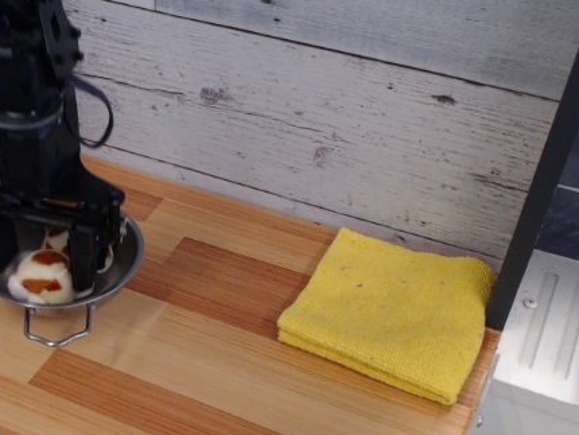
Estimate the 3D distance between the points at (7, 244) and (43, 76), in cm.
12.5
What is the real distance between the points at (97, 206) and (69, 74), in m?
0.071
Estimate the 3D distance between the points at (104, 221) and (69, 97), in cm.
6.7
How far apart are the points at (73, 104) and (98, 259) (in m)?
0.091
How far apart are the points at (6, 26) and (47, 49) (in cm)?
3.5
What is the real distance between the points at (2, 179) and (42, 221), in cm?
3.4
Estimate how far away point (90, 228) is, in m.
0.435
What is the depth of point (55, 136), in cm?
42.2
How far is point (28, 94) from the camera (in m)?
0.390
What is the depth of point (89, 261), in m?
0.450
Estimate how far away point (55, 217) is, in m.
0.447
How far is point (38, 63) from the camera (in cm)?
38.3
